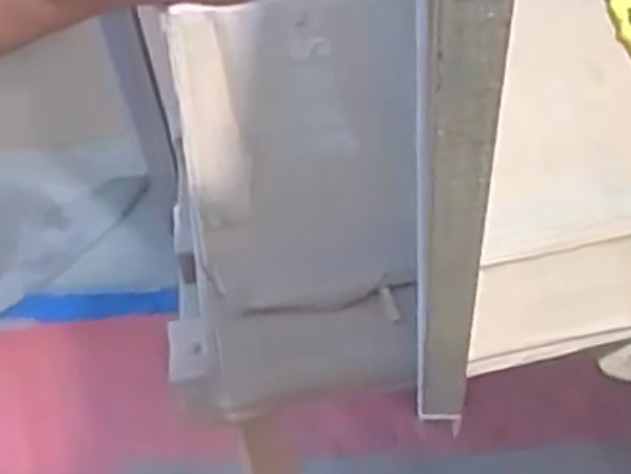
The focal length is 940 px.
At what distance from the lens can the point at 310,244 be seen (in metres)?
0.571

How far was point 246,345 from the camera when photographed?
53.7cm

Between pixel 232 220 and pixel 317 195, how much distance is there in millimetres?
54

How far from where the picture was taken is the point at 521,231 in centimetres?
55.8

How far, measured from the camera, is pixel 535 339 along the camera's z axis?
526 millimetres

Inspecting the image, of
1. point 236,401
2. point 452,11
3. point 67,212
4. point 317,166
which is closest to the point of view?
point 452,11

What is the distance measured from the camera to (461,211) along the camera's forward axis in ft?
1.050

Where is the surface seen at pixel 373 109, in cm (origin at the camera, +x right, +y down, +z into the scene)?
(3.8, -8.2, 60.7)

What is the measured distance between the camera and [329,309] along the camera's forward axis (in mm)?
546

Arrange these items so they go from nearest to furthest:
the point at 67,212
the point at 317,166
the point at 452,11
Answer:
the point at 452,11
the point at 317,166
the point at 67,212

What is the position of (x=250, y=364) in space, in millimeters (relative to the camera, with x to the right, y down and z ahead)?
(-36, 70, 529)

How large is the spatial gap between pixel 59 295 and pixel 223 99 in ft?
3.635

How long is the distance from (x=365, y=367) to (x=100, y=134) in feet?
3.877

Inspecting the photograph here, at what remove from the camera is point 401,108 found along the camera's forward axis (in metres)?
0.597

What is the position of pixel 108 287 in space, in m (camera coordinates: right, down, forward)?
(-0.361, 0.088, 1.690)

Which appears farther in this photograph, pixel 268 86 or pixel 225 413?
pixel 268 86

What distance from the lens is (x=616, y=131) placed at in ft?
1.944

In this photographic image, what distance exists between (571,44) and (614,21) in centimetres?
4.0

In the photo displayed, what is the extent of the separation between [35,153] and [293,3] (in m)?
1.044

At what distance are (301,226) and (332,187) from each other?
3.3 centimetres

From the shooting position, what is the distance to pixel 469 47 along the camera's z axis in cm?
25.2

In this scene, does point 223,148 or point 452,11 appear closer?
point 452,11

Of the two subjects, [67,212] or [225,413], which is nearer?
[225,413]
